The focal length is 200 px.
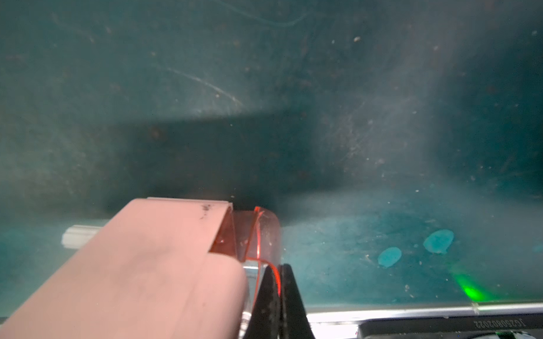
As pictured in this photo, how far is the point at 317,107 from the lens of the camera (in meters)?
0.08

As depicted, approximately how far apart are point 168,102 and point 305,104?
59 mm

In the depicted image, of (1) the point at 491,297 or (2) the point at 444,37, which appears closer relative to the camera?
(2) the point at 444,37

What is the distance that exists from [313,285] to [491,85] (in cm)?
13.8

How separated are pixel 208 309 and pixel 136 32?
95 millimetres

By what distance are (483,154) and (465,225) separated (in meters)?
0.04

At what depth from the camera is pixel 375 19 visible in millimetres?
68

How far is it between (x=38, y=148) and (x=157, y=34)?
0.279 ft

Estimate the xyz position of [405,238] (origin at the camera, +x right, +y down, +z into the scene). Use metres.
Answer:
(0.079, 0.038, 0.117)

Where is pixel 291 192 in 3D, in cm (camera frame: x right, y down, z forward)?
(1.1, 1.1, 10.5)

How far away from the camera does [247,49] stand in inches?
2.95

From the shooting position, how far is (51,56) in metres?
0.08

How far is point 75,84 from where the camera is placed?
8.4 cm

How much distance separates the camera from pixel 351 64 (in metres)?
0.07

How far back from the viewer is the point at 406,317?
15.7 cm

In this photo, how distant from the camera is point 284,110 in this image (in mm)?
85

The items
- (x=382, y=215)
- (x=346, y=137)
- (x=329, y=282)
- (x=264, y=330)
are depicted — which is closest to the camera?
(x=264, y=330)

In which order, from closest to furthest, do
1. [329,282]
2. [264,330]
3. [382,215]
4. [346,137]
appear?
1. [264,330]
2. [346,137]
3. [382,215]
4. [329,282]

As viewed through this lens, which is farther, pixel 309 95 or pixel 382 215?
pixel 382 215

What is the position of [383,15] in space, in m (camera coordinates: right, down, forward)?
(0.039, -0.050, 0.068)

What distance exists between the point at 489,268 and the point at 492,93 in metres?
0.11

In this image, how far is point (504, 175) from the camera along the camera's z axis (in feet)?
0.31

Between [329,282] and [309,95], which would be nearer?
[309,95]
